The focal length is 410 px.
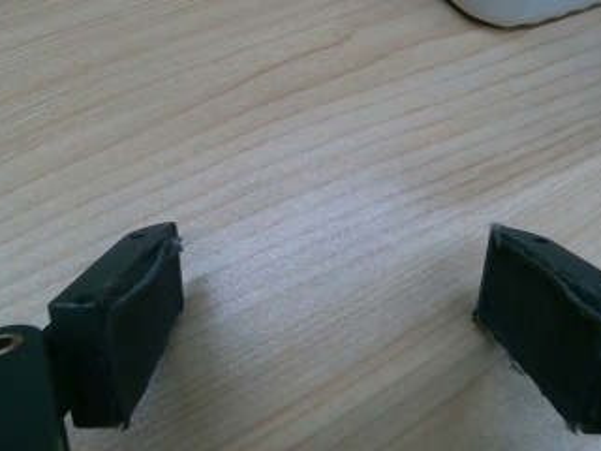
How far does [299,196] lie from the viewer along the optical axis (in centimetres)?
11.7

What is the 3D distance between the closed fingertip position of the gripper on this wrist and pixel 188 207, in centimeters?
4.1

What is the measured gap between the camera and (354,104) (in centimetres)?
13.5

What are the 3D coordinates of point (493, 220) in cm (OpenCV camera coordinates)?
(5.4, -0.1, 11.5)

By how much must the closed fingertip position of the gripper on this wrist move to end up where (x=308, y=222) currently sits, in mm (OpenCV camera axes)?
(-5, -7, 1)

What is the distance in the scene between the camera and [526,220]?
11.6 centimetres

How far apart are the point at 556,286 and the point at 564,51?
123mm

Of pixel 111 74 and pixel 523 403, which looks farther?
pixel 111 74

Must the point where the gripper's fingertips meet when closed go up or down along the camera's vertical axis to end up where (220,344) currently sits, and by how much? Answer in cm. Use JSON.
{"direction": "down", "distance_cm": 2.2}

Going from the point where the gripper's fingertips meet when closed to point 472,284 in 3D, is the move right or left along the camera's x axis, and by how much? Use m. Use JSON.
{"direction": "right", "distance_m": 0.037}

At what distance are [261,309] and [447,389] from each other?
0.047 meters

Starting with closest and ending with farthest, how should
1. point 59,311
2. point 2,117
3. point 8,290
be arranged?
1. point 59,311
2. point 8,290
3. point 2,117

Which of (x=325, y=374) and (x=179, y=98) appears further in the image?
(x=179, y=98)

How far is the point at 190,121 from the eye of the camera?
0.130 meters

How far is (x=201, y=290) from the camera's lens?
103 millimetres

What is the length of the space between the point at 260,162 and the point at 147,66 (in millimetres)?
59

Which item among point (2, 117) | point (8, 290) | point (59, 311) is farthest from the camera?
point (2, 117)

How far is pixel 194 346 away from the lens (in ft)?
0.316

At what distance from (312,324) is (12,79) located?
0.132 m

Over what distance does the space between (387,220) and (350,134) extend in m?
0.032

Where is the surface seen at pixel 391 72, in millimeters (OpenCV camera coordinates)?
(32, -54, 143)

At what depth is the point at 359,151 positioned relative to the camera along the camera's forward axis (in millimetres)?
126

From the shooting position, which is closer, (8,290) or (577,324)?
(577,324)

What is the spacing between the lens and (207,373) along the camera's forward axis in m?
0.094

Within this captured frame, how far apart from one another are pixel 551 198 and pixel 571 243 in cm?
1.5

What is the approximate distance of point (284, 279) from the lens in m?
0.105

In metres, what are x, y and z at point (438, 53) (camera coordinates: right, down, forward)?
(0.050, -0.062, 0.148)
